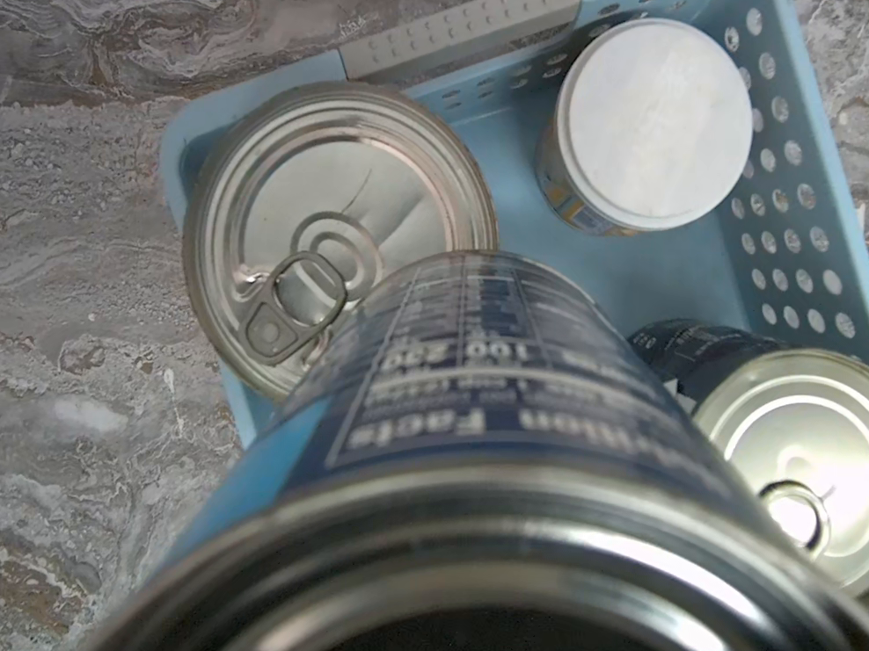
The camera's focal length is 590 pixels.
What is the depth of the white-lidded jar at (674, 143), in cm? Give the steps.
Real size ≈ 6.4 cm
Endpoints: (558, 97), (742, 170)
Apparent size = √((742 - 558)² + (170 - 97)²) = 198 px
Depth = focal length · real size / apparent size = 590 · 6.4 / 198 = 19.1 cm
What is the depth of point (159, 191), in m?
0.27
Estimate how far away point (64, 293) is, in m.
0.27
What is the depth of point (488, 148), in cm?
26.9
